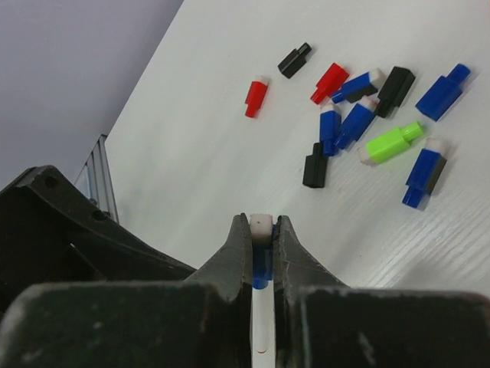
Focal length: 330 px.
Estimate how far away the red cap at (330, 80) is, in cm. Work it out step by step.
Actual span ~ 3.2 cm
Edges: (314, 102), (341, 68)
Span in the image = sqrt((341 - 314)**2 + (102 - 68)**2) = 43 px
Depth = focal length * actual span / span in the image = 330 * 3.2 / 43 = 24.6 cm
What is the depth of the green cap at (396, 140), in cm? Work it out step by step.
Actual span ~ 4.1 cm
Edges: (360, 160), (421, 127)
Span in the image = sqrt((421 - 360)**2 + (160 - 127)**2) = 69 px
Depth = focal length * actual span / span in the image = 330 * 4.1 / 69 = 19.6 cm
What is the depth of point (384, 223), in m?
0.207
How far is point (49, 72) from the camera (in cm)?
55.8
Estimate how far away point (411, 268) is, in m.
0.189
